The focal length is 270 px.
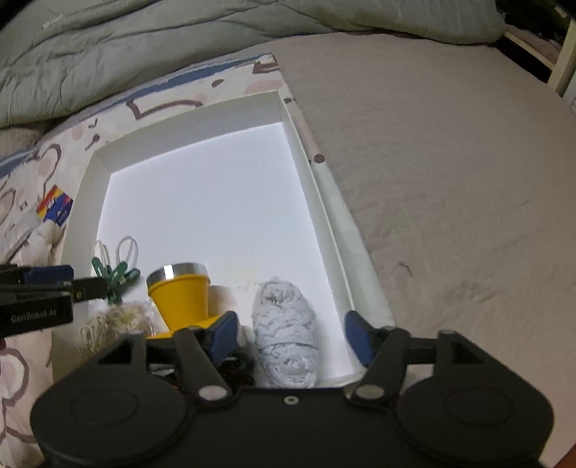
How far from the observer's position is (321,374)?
192mm

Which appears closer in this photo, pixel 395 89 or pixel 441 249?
pixel 441 249

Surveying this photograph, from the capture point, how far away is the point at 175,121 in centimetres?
29.1

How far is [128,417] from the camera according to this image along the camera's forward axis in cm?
4.0

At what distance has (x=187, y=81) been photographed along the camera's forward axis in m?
0.411

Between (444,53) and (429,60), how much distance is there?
118 millimetres

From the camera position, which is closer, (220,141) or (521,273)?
(521,273)

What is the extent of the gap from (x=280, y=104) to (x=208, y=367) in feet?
1.003

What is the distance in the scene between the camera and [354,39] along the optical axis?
0.507 m

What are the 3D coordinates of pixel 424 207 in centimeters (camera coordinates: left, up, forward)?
(-14.6, 4.5, 27.0)

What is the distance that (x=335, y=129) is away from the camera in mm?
337

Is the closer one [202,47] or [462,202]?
[462,202]

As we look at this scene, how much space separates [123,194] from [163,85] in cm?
30.0

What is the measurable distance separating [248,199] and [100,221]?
206 millimetres

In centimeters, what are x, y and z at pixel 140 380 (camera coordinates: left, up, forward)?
(3.9, -3.4, 5.3)

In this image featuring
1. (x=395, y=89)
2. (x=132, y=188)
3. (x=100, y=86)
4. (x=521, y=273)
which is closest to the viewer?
(x=521, y=273)

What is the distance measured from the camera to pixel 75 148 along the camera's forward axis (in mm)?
352

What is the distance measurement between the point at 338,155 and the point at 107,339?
0.320 metres

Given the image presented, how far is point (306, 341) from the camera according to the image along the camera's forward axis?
166 mm

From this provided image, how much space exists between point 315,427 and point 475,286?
0.250 metres

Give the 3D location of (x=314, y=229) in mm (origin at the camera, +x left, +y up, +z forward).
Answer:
(-19, 18, 251)

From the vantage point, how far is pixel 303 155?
240 mm

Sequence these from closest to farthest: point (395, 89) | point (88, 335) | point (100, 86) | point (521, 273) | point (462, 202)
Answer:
point (88, 335), point (521, 273), point (462, 202), point (395, 89), point (100, 86)
